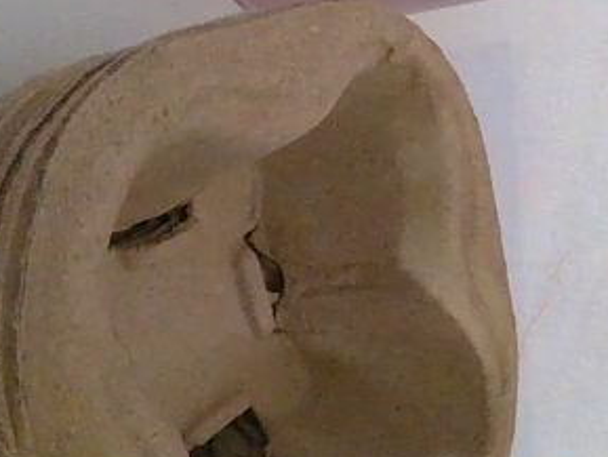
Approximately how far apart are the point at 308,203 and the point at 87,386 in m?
0.079

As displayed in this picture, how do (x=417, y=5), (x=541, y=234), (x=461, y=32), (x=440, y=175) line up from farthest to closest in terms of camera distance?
(x=541, y=234), (x=461, y=32), (x=417, y=5), (x=440, y=175)

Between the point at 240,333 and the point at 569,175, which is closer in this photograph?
the point at 240,333

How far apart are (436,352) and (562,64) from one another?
27.3cm

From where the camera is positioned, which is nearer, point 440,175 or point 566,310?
point 440,175

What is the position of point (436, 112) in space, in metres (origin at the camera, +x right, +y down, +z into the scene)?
(0.024, -0.021, 0.149)

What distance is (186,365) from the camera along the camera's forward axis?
0.156m

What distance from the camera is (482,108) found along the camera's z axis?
327 millimetres

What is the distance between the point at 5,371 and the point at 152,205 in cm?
4.9

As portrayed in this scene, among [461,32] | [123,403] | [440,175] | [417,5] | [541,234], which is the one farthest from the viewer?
[541,234]

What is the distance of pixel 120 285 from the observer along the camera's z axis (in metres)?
0.143

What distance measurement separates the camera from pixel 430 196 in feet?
0.500

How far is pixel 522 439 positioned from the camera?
35.9cm

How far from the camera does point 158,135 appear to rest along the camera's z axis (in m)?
0.099

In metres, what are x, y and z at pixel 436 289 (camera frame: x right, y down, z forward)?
(0.025, 0.012, 0.158)

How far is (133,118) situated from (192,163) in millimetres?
22

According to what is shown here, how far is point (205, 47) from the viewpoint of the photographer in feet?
0.348

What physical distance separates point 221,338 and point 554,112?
27.4 centimetres

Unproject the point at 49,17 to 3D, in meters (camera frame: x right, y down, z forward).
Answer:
(-0.052, -0.043, 0.168)

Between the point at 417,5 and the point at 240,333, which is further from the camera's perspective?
the point at 417,5

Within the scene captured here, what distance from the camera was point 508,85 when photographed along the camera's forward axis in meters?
0.347

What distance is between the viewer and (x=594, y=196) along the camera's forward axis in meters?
0.432

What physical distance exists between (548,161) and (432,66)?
0.827 ft
